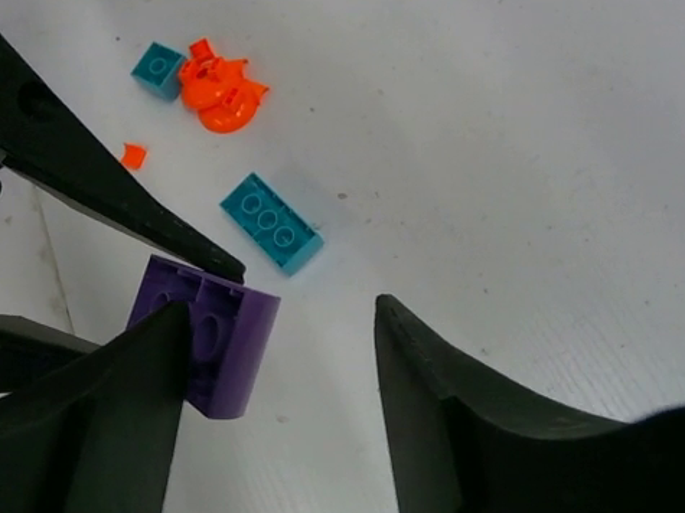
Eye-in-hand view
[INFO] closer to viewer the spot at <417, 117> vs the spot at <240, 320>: The spot at <240, 320>.
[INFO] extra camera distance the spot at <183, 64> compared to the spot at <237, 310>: 26 centimeters.
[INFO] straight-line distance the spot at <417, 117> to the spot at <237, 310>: 27 centimeters.
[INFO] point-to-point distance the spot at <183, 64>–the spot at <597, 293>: 31 centimeters.
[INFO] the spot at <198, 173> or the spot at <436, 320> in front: The spot at <436, 320>.
